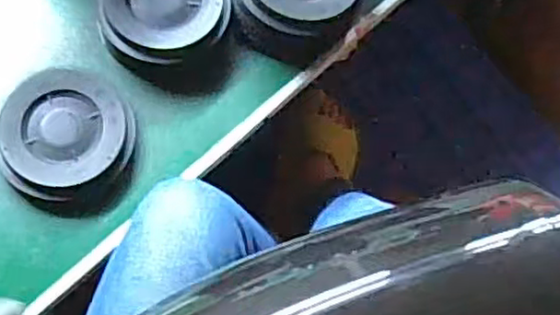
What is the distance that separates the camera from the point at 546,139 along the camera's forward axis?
1159 mm

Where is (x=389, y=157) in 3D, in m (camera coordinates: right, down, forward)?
(0.164, -0.002, 1.065)

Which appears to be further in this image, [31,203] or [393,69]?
[393,69]

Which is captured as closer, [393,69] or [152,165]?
[152,165]

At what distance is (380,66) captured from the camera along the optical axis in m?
1.06

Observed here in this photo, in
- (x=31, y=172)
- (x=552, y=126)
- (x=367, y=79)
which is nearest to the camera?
(x=31, y=172)

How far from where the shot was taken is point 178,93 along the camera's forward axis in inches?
24.13

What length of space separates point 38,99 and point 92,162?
7.4 cm

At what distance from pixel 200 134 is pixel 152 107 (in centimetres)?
5.4

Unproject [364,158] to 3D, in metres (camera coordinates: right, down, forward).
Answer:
(0.125, 0.001, 1.048)

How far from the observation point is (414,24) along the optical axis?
1.09 meters

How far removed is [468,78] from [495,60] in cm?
8.5

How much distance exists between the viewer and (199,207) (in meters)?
0.52

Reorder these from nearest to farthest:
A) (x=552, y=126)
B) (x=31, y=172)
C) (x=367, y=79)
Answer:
(x=31, y=172) → (x=367, y=79) → (x=552, y=126)

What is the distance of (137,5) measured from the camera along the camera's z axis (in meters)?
0.60

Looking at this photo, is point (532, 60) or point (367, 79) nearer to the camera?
point (367, 79)

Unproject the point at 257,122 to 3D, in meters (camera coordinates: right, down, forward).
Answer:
(-0.022, -0.032, 0.627)

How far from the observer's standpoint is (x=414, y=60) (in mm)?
1090

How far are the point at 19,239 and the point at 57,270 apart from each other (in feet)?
0.14

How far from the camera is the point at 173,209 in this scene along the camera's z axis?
1.667 feet

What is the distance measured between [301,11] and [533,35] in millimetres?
715

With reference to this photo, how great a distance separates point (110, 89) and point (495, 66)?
0.77m

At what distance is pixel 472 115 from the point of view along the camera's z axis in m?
1.12
